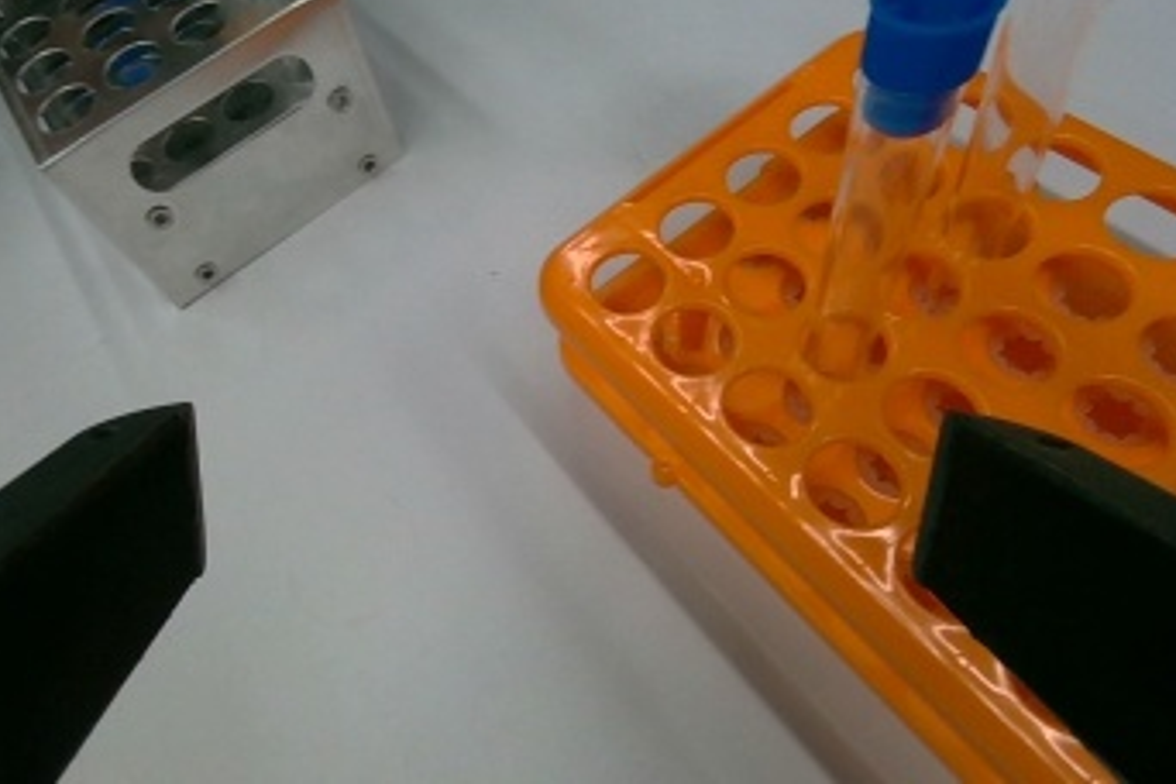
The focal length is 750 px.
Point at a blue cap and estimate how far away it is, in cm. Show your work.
Pixel: (940, 1)
Opposite edges: (870, 23), (978, 68)
Span in the image = √((978 − 870)² + (68 − 23)²) = 117 px
True span ≈ 1.6 cm
Distance from the camera = focal length × true span ÷ span in the image = 750 × 1.6 ÷ 117 = 10.3 cm
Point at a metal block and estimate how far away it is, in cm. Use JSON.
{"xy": [180, 70], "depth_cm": 21.6}
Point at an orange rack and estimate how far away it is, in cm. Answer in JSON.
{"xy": [1057, 342], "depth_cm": 15.3}
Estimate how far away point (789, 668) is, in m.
0.18
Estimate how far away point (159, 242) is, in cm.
24.7
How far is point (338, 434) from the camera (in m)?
0.23
